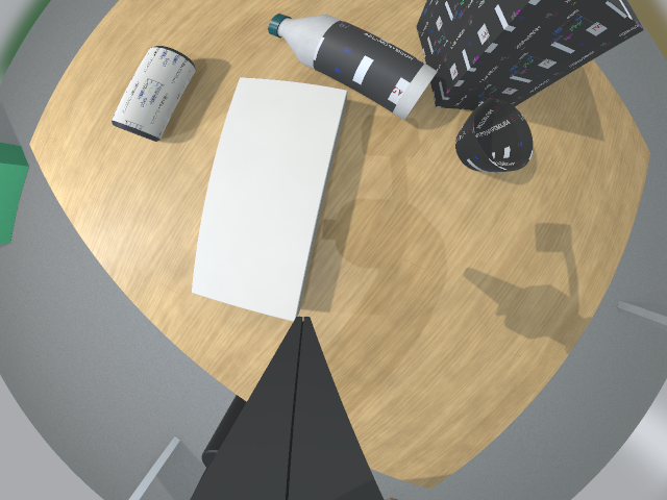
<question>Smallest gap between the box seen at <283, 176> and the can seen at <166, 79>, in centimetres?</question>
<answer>about 8.0 cm</answer>
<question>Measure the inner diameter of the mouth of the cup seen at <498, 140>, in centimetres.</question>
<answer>about 7.6 cm</answer>
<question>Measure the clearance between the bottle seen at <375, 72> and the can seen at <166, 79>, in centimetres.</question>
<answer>about 10.0 cm</answer>
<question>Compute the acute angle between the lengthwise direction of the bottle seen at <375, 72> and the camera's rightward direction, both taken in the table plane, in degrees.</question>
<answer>about 33 deg</answer>
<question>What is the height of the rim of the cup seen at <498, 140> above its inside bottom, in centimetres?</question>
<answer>about 6.5 cm</answer>
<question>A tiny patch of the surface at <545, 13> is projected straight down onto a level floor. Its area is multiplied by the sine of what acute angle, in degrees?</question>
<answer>about 0 deg</answer>
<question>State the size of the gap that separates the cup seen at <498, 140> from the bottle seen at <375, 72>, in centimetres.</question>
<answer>about 5.2 cm</answer>
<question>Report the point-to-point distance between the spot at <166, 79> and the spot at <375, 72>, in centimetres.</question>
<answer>about 23.4 cm</answer>
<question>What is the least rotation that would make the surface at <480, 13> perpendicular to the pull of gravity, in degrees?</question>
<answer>about 90 deg</answer>
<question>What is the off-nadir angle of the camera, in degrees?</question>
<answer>about 6 deg</answer>
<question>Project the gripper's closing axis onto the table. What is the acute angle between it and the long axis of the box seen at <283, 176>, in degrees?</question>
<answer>about 78 deg</answer>
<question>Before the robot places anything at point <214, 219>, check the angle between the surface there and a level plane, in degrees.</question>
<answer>about 0 deg</answer>
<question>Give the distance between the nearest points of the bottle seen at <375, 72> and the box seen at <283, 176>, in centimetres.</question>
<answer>about 1.1 cm</answer>
